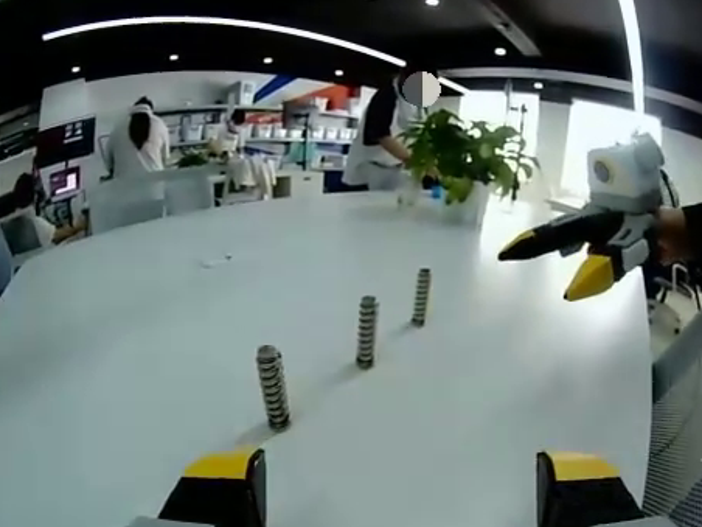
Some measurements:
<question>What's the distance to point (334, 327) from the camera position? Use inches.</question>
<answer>Maybe 12.6 inches.</answer>
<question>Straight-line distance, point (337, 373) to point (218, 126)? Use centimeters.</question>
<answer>The distance is about 429.1 centimeters.</answer>
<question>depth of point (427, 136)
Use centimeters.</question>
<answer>Approximately 84.8 centimeters.</answer>
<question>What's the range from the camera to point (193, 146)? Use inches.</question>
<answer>Approximately 142.9 inches.</answer>
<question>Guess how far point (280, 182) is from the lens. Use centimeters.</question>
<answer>I'd say 291.5 centimeters.</answer>
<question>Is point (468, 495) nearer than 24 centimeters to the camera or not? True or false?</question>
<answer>True.</answer>
